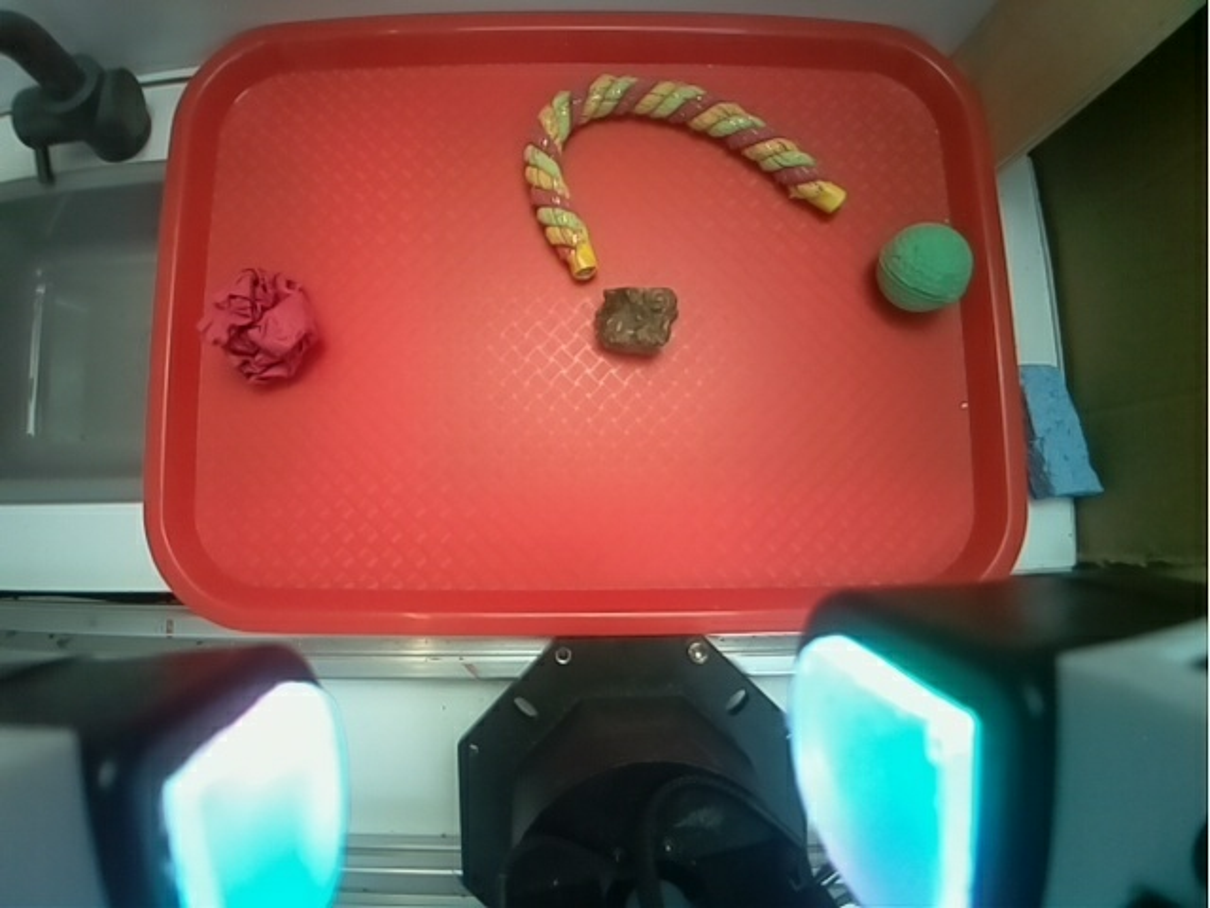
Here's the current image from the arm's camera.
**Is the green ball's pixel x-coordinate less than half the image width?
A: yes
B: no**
B

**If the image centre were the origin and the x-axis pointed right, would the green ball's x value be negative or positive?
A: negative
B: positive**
B

